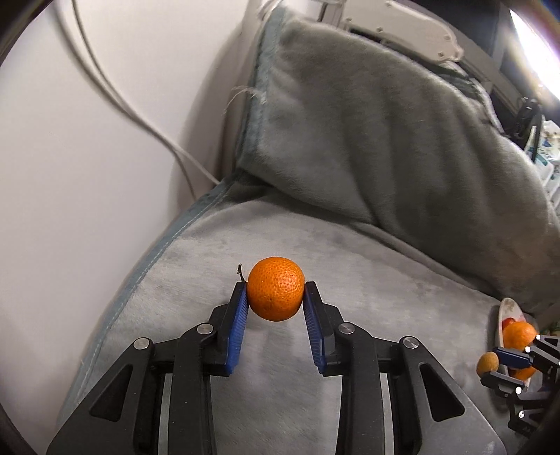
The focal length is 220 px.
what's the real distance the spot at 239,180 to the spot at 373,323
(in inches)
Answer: Approximately 7.2in.
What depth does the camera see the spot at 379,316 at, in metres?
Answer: Roughly 0.165m from the viewpoint.
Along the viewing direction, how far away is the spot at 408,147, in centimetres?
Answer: It's 16.2cm away.
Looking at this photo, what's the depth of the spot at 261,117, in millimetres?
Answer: Roughly 146mm.
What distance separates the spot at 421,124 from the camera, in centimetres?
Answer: Approximately 14.2cm.
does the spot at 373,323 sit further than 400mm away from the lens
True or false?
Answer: False.
